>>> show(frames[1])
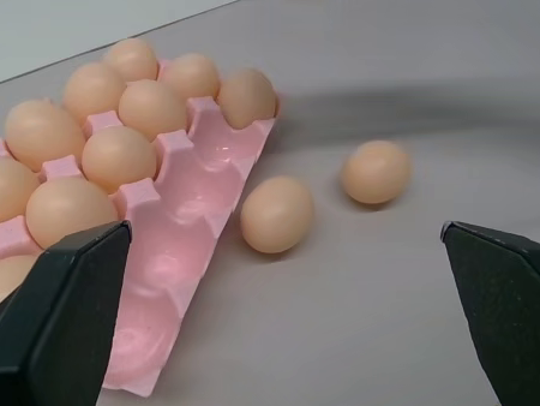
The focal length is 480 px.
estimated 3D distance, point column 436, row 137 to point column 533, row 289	308 mm
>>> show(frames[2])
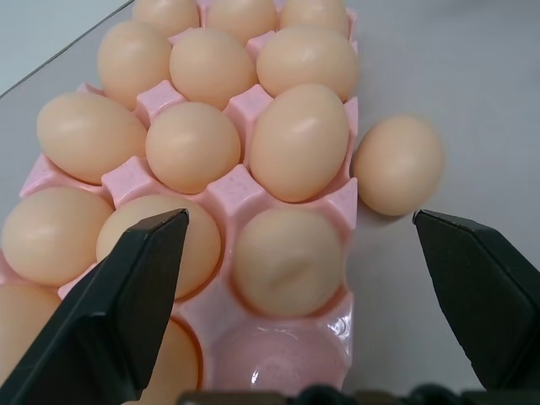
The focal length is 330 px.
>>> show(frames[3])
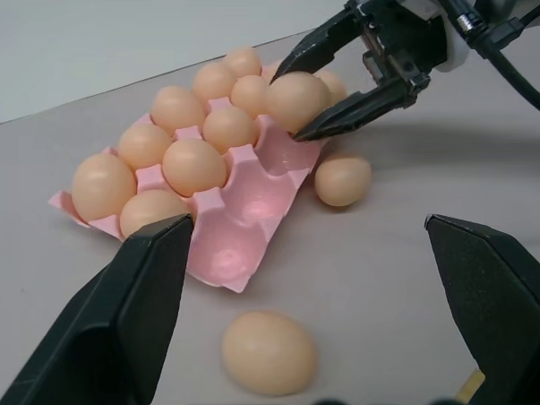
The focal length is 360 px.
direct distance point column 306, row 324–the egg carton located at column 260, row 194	94 mm
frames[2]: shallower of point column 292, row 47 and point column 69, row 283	point column 69, row 283
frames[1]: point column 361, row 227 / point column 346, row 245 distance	19 mm
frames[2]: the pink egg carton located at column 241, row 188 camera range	127 mm
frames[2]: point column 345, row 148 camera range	133 mm
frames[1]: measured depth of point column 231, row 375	212 mm
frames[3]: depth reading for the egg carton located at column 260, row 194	250 mm
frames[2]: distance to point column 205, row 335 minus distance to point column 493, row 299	39 mm
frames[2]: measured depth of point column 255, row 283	106 mm
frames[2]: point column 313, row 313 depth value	112 mm
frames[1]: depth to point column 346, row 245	277 mm
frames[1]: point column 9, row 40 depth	377 mm
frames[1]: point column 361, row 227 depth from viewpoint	289 mm
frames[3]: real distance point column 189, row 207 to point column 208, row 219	15 mm
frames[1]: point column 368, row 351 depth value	231 mm
